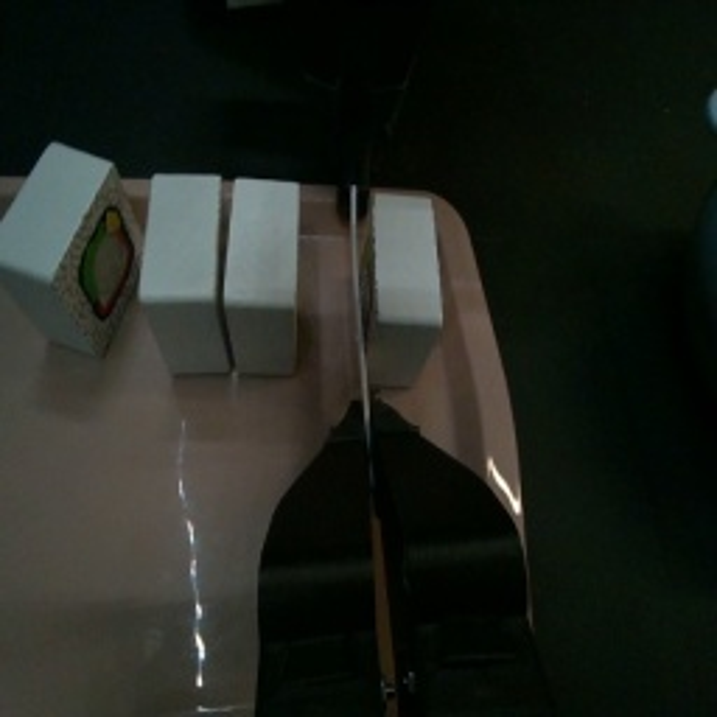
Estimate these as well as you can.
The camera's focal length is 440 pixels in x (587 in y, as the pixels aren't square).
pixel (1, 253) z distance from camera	0.14 m
